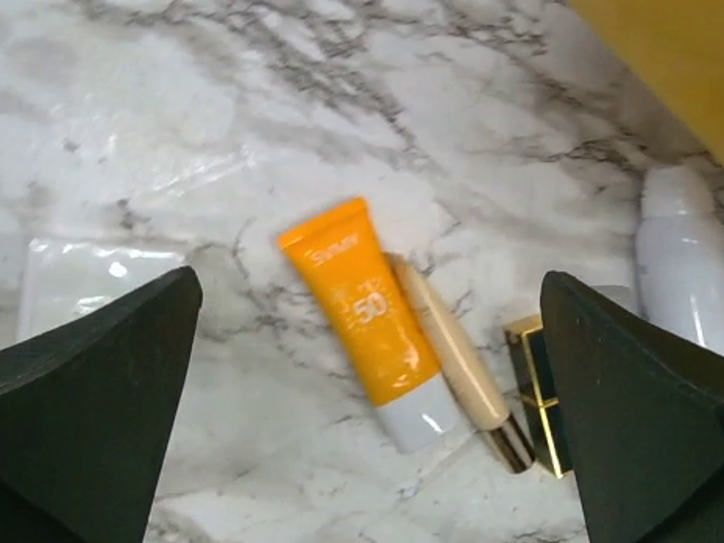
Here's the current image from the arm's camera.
The forward offset of the cream cylindrical case seen at (476, 390) from the gripper's fingertips along the gripper's axis is 38 mm.
To line the gripper up with the cream cylindrical case seen at (476, 390), it needs to move 45 mm right.
